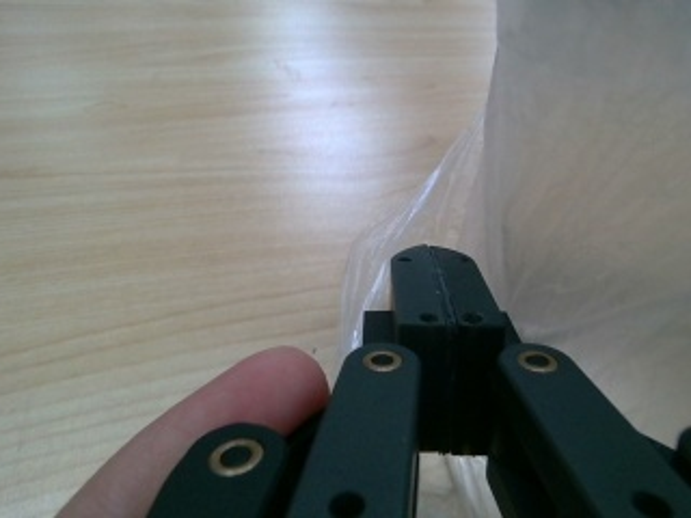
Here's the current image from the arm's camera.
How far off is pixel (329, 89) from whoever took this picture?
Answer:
0.300 metres
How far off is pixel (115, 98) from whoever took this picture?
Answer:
0.278 metres
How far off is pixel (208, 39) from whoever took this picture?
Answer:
0.340 metres
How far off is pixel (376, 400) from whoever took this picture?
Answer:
0.064 metres
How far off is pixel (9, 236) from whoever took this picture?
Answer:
0.201 metres
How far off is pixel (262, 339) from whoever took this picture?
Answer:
0.171 metres
